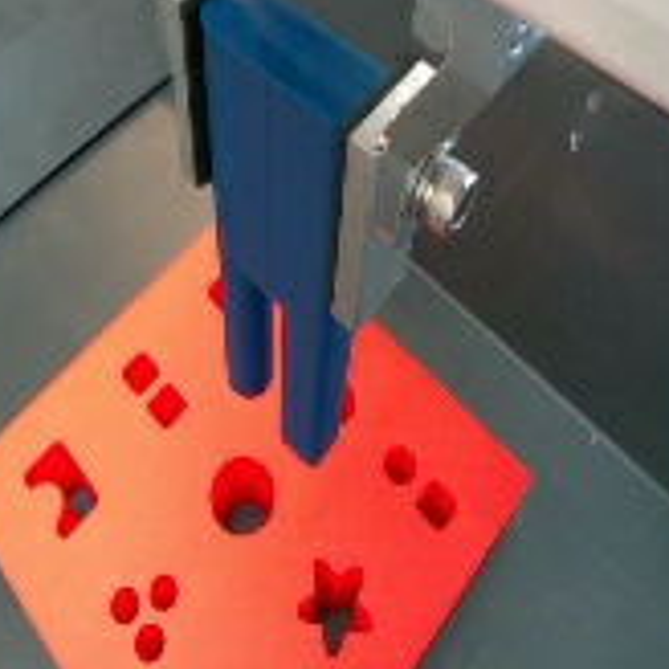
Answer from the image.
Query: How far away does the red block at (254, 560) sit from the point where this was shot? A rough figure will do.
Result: About 33 centimetres from the camera.
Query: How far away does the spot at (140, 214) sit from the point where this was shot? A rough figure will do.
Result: About 49 centimetres from the camera.
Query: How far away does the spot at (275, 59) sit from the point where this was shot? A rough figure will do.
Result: About 12 centimetres from the camera.
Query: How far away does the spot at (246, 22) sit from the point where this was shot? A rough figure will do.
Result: About 12 centimetres from the camera.
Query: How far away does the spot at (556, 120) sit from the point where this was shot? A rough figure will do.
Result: About 37 centimetres from the camera.
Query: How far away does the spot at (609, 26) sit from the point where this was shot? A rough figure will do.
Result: About 7 centimetres from the camera.
